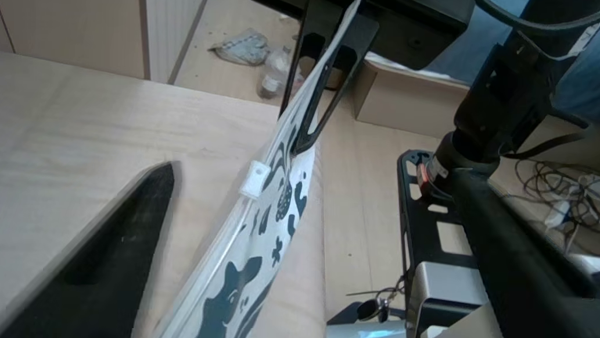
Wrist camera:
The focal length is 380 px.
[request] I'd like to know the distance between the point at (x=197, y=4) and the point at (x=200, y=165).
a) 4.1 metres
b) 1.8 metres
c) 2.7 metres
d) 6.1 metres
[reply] b
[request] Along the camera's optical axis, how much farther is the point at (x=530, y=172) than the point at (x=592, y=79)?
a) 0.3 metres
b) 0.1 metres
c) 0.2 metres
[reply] a
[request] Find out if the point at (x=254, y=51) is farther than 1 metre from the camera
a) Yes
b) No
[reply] a
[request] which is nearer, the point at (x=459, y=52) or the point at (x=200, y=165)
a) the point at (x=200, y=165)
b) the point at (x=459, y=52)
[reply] a
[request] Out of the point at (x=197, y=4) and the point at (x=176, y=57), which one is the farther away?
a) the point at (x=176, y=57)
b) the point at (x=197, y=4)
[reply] b
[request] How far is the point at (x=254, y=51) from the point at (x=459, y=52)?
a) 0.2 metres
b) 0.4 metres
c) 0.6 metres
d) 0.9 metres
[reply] d
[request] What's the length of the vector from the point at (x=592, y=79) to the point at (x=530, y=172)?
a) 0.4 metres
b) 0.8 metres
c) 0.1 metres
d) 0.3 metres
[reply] a
